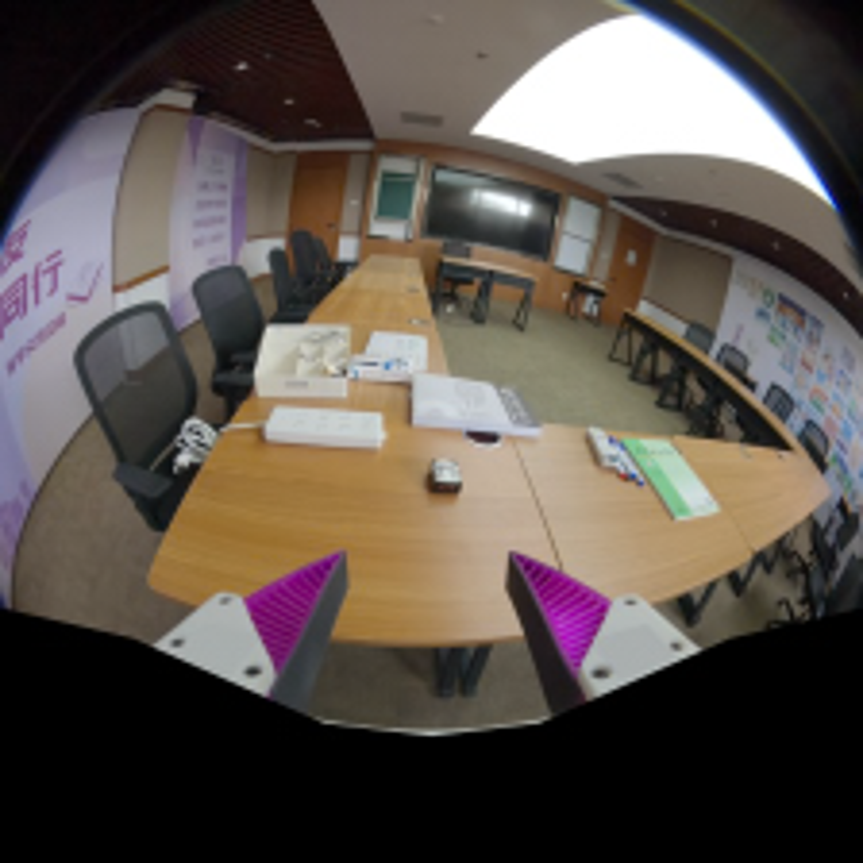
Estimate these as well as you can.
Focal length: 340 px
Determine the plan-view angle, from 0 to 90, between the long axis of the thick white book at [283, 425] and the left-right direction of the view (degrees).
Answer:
6°.
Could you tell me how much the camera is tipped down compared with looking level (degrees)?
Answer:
35°.
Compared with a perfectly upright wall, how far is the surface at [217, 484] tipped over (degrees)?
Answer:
90°.
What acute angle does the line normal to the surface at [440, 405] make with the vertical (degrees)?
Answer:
1°.
